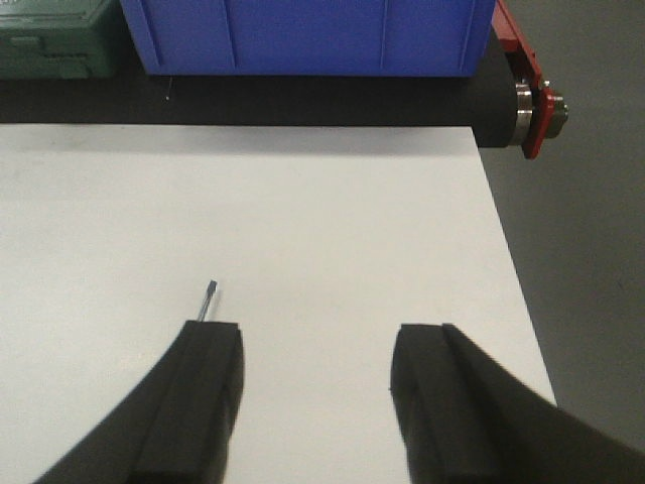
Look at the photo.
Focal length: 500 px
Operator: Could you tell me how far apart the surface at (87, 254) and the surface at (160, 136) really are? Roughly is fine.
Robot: 21 cm.
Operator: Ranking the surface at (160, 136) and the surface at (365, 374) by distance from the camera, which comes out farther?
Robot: The surface at (160, 136).
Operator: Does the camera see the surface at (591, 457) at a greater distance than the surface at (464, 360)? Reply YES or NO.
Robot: NO.
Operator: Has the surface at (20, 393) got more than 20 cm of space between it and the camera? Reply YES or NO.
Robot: YES.
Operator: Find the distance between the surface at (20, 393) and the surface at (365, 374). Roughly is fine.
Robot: 28 cm.
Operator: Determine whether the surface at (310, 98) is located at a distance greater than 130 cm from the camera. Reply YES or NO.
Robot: NO.
